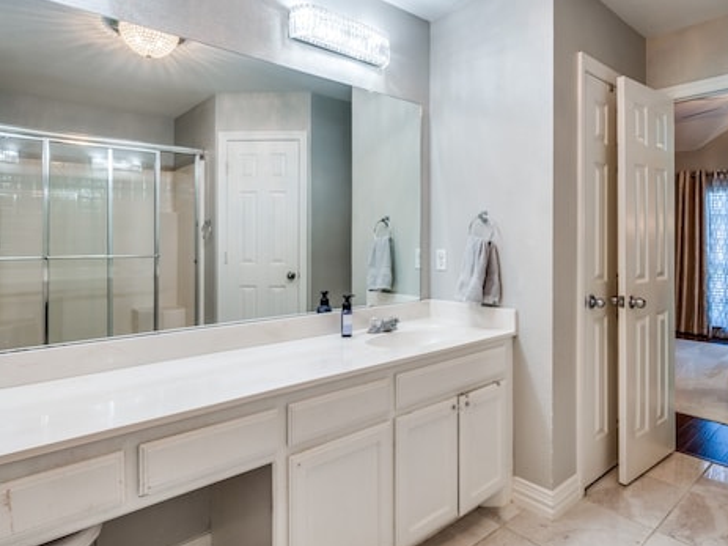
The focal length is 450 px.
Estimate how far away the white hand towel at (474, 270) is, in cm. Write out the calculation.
Edge pixels: (478, 236), (468, 302)
True span ≈ 31.9 cm
Apparent span = sqrt((478 - 468)^2 + (302 - 236)^2) = 67 px
Distance from the camera = focal length * true span / apparent span = 450 * 31.9 / 67 = 214.3 cm
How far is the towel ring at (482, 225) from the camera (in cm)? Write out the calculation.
Edge pixels: (482, 210), (482, 238)
True span ≈ 13.8 cm
Apparent span = 238 - 210 = 28 px
Distance from the camera = focal length * true span / apparent span = 450 * 13.8 / 28 = 221.8 cm
